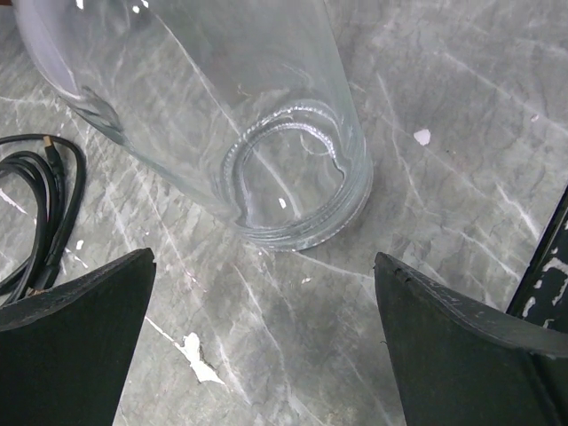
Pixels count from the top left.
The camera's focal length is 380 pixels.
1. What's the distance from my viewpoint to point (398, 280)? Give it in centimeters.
About 12.1 centimeters.
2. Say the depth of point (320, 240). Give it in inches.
The camera is 8.4 inches from point (320, 240).
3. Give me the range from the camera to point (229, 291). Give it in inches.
Looks like 8.7 inches.
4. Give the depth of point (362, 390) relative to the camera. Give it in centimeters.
Looks like 17.8 centimeters.
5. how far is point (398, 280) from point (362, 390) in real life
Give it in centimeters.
About 8.4 centimeters apart.
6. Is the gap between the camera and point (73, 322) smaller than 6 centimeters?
No
